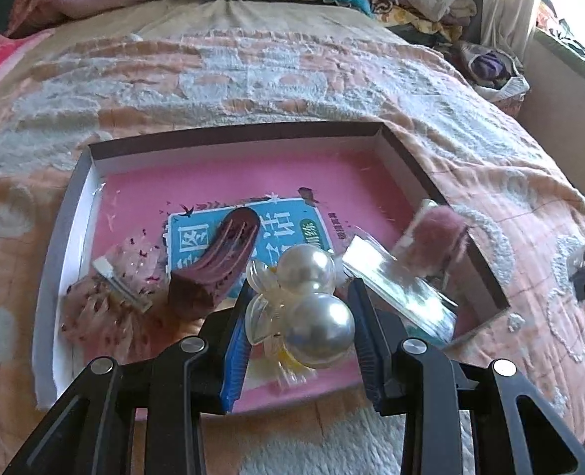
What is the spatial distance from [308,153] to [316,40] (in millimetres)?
419

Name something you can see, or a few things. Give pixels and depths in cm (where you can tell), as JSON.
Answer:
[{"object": "peach bedspread", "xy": [253, 77], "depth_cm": 41.2}, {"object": "pink fluffy clip", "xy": [437, 236], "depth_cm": 17.7}, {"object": "dark red comb clip", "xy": [218, 261], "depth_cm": 19.5}, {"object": "clear flat packet", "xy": [397, 281]}, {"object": "pearl hair clip", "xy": [310, 303], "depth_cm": 9.3}]

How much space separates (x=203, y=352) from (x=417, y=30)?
179.5 centimetres

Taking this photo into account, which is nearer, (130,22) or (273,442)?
(273,442)

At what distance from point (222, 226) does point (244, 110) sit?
175mm

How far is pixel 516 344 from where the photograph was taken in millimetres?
198

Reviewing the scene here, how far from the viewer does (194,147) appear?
0.27 meters

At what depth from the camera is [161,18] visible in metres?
0.64

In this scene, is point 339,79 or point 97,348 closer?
point 97,348

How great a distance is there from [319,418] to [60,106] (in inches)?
18.99

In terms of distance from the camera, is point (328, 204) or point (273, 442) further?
point (328, 204)

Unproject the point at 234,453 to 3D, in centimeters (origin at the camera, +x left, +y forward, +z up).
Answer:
(3.4, 14.4, -12.6)

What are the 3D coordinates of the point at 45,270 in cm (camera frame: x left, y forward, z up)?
(15.9, 15.0, -2.5)

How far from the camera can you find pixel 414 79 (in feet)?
1.66

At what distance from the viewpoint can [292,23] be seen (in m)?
0.66

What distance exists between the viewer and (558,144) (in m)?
1.14

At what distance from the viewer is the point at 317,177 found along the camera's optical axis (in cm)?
28.5

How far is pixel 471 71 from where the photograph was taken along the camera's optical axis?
1125 millimetres
